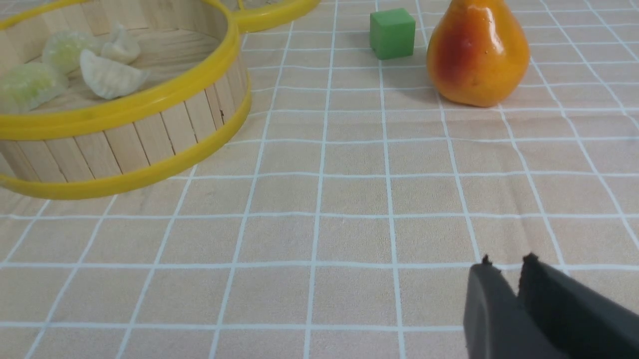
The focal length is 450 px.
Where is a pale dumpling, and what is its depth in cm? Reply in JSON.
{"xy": [67, 41], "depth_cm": 40.0}
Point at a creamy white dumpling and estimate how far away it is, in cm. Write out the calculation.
Pixel: (114, 80)
Opposite edges: (103, 97), (116, 61)
Span in the image = √((116 − 103)² + (97 − 61)²) = 38 px
True span ≈ 3.1 cm
Depth = focal length × true span / span in the image = 450 × 3.1 / 38 = 36.7 cm
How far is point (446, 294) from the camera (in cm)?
25.1
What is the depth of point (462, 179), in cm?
32.0
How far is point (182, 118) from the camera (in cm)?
31.9
